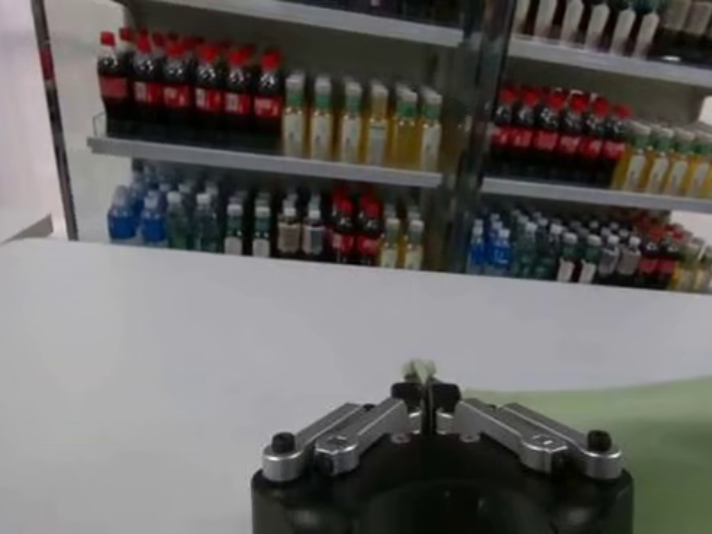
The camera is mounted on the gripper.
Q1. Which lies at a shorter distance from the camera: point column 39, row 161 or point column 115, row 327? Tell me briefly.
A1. I'd say point column 115, row 327.

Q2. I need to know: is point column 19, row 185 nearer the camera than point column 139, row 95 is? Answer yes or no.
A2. No.

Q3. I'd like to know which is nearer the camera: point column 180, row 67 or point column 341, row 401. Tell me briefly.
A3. Point column 341, row 401, I think.

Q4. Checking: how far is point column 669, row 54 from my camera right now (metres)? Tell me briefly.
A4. Somewhere near 1.28 m.

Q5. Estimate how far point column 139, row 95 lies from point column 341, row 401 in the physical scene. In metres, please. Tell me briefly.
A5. About 1.14 m apart.

